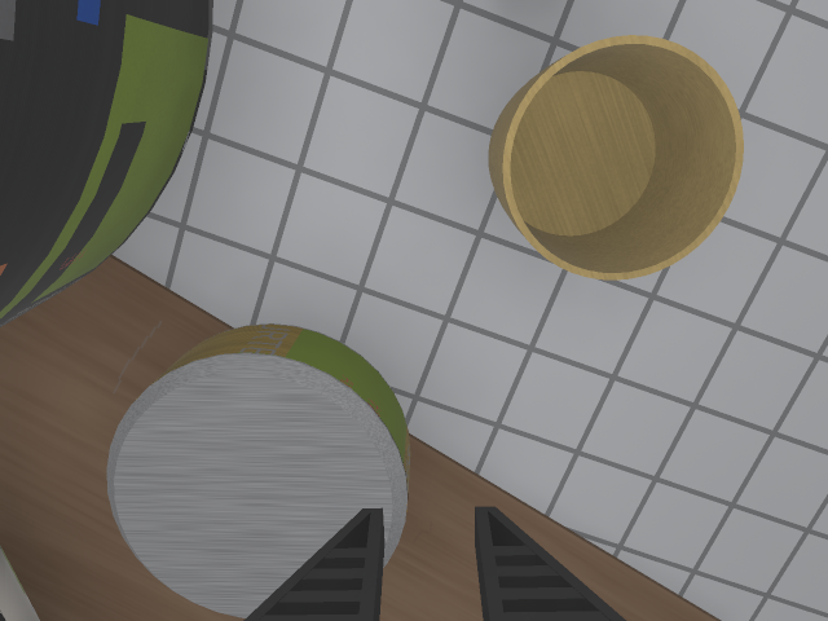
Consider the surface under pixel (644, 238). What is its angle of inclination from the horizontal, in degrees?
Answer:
89 deg.
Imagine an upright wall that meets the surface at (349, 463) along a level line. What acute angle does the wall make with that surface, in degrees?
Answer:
90 deg.
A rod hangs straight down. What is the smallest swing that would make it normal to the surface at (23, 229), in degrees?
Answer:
87 deg.
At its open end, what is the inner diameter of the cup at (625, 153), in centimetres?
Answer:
4.6 centimeters.
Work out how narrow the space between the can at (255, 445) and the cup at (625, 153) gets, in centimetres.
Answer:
6.0 centimeters.
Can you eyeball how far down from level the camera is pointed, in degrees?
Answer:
74 deg.
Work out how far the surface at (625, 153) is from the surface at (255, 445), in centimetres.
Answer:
12.8 centimeters.
